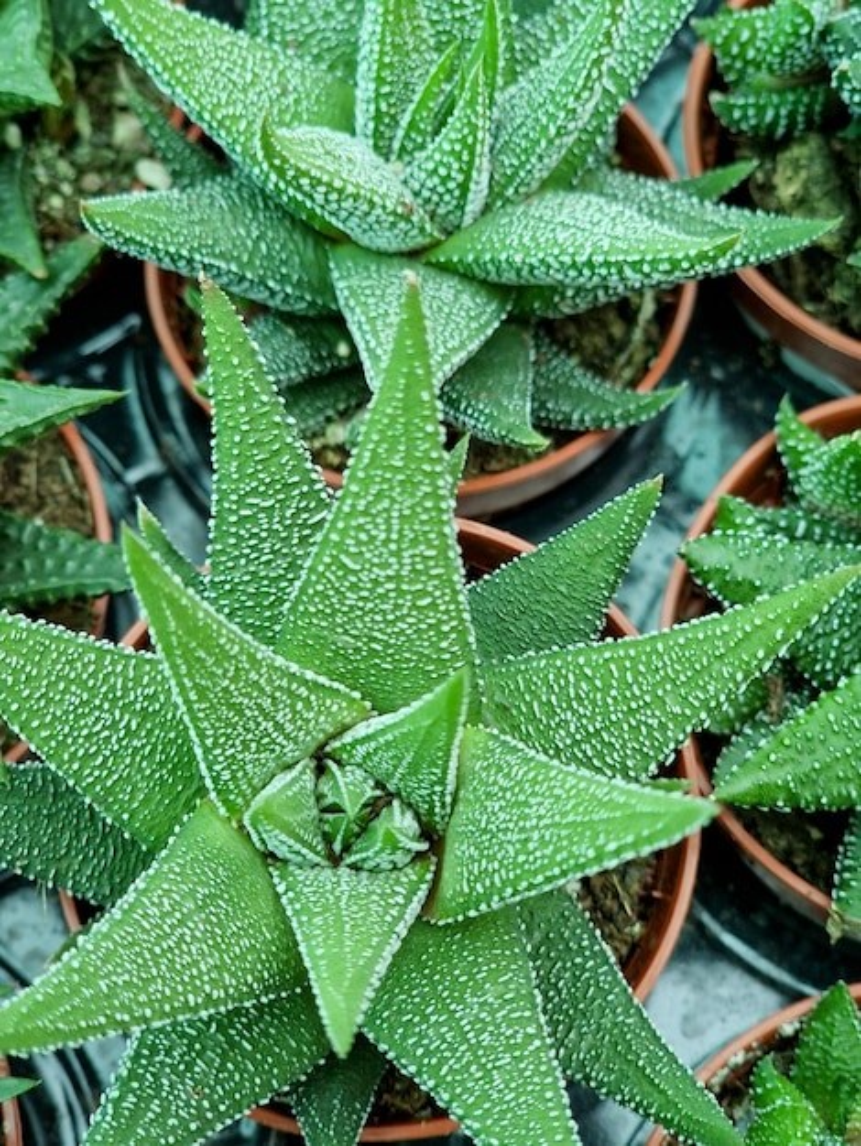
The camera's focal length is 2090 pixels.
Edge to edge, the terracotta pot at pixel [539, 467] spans eighty-eight millimetres.
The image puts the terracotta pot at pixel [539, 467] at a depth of three hundred fifty-seven millimetres.
